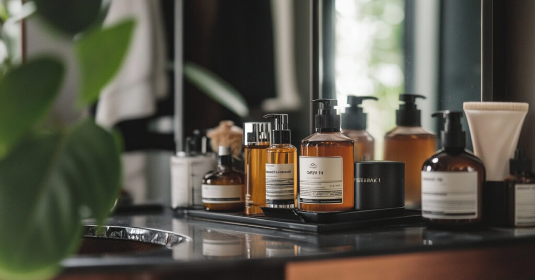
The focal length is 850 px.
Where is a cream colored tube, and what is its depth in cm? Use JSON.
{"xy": [495, 133], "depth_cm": 124.3}
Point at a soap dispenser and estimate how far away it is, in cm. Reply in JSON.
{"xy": [452, 179], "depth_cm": 118.4}
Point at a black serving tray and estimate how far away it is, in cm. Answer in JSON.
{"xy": [313, 219], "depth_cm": 124.3}
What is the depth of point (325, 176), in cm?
124.1
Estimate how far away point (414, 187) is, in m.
1.352
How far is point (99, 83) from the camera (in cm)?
75.1
